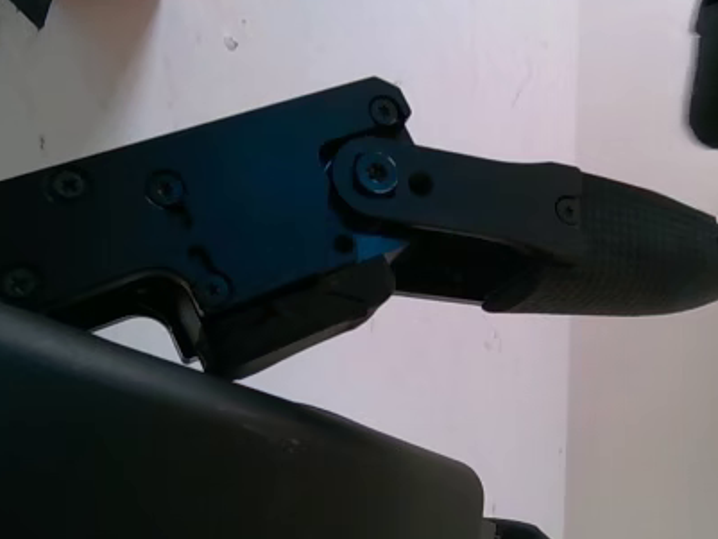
**which one closer to camera, the surface at (491, 111) or the surface at (638, 468)?**
It looks like the surface at (491, 111) is nearer.

**which one closer to camera, the surface at (97, 181) or the surface at (22, 63)?**
It looks like the surface at (97, 181) is nearer.

**which one closer to camera, the surface at (271, 85) or the surface at (185, 52)?**
It looks like the surface at (185, 52) is nearer.

**camera to the surface at (194, 317) distance pls
Give it in inches. A rough figure will do.**
The depth is 3 inches.

**How far is it from the surface at (491, 111) over to the surface at (22, 63)? Give it in inches. A rough figure will do.**
14 inches

